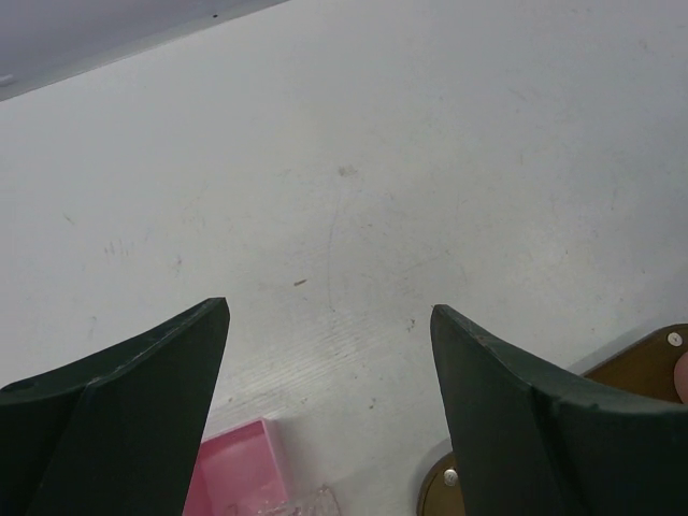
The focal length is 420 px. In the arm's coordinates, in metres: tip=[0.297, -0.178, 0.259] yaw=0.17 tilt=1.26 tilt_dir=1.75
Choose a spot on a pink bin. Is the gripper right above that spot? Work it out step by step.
Pink bin: at (240, 470)
Where the gripper would land: (345, 381)
Error right in the image: about -0.088 m
Error up in the image: about -0.073 m
Image right, in the arm's axes = (cos(yaw), sin(yaw)) = (cos(0.17), sin(0.17)) = (0.986, 0.169)
Image up, in the arm's axes = (-sin(yaw), cos(yaw)) = (-0.169, 0.986)
Move = error right * image right + error up * image up = -0.088 * (0.986, 0.169) + (-0.073) * (-0.169, 0.986) = (-0.074, -0.087) m
Target = tip + move = (0.297, -0.178) + (-0.074, -0.087) = (0.223, -0.265) m
Distance to move = sqrt((-0.074)^2 + (-0.087)^2) = 0.114 m
Lined up (within 0.02 m)? 0.114 >= 0.02, so no
